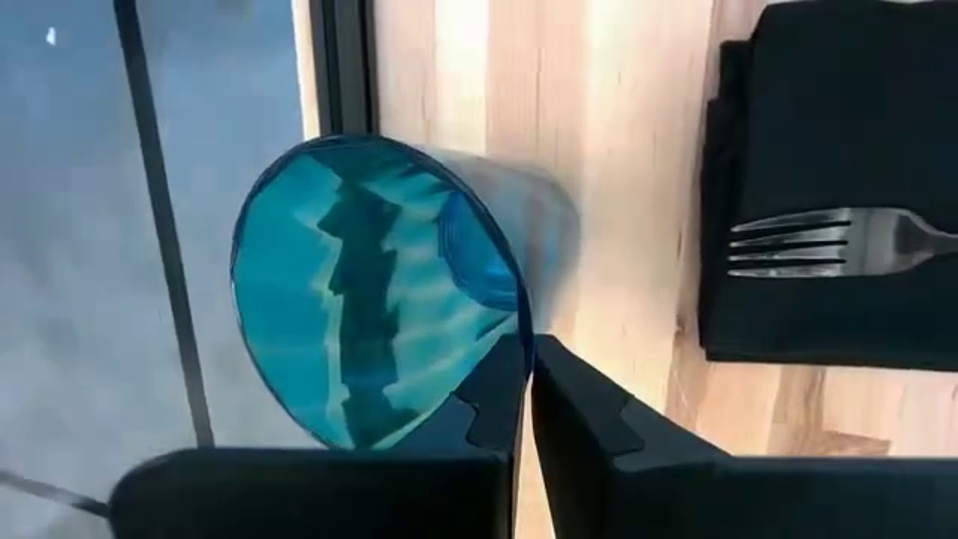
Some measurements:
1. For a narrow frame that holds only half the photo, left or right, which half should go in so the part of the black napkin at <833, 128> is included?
Right
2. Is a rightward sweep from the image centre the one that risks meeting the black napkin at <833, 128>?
Yes
